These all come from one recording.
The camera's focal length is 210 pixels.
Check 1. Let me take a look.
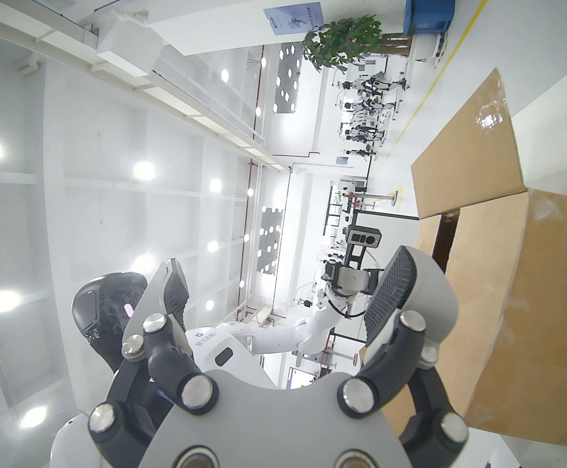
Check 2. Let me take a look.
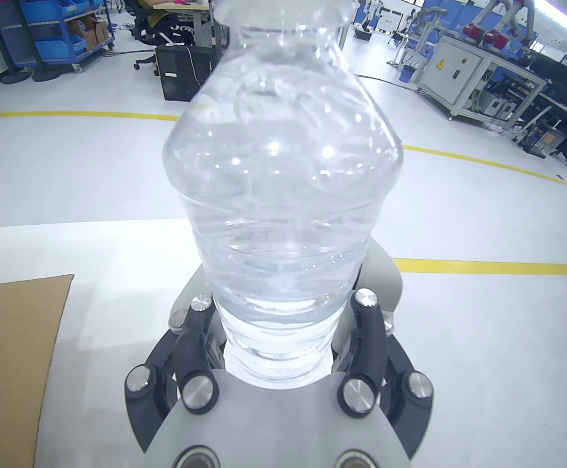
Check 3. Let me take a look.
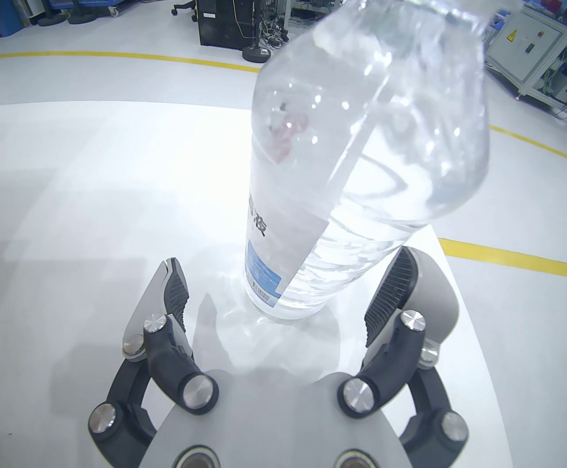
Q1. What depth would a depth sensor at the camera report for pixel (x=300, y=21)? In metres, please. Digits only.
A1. 2.591

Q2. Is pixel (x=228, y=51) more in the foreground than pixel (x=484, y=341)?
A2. Nope

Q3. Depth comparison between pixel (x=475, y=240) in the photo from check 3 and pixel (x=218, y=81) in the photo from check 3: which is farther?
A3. pixel (x=218, y=81) in the photo from check 3

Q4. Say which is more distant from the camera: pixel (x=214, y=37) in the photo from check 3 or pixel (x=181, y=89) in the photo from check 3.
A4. pixel (x=214, y=37) in the photo from check 3

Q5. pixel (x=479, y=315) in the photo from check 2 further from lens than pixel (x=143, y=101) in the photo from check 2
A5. Nope

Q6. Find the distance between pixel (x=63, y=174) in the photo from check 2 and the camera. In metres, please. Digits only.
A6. 1.309

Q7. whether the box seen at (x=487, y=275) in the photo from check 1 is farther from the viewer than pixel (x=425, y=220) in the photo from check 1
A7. Nope

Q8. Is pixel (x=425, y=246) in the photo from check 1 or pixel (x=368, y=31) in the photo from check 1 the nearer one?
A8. pixel (x=425, y=246) in the photo from check 1

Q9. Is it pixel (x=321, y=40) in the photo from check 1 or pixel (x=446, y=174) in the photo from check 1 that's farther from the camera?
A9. pixel (x=321, y=40) in the photo from check 1

